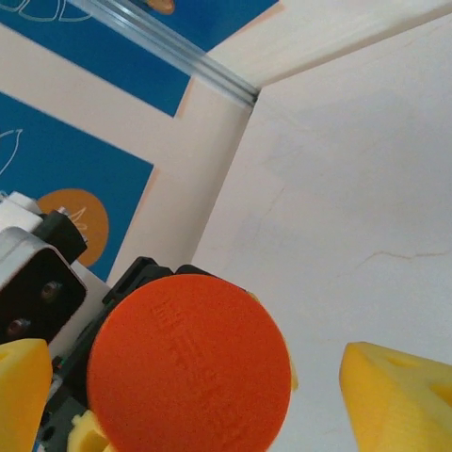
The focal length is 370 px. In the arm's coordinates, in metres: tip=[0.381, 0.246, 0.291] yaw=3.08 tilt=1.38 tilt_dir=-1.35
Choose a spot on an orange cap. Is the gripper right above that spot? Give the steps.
Orange cap: pixel (190, 372)
Where the gripper would land: (195, 358)
Error right in the picture ~ 0.003 m
Error up in the picture ~ -0.006 m
Picture right, in the arm's axes = (cos(yaw), sin(yaw)) = (cos(3.08), sin(3.08)) = (-0.998, 0.062)
Picture up, in the arm's axes = (-sin(yaw), cos(yaw)) = (-0.062, -0.998)
Move = error right * picture right + error up * picture up = 0.003 * (-0.998, 0.062) + (-0.006) * (-0.062, -0.998) = (-0.003, 0.006) m
Goal = tip + move = (0.381, 0.246) + (-0.003, 0.006) = (0.378, 0.252) m
Length of the move = sqrt((-0.003)**2 + 0.006**2) = 0.007 m
Lined up (within 0.02 m)? 0.007 < 0.02, so yes
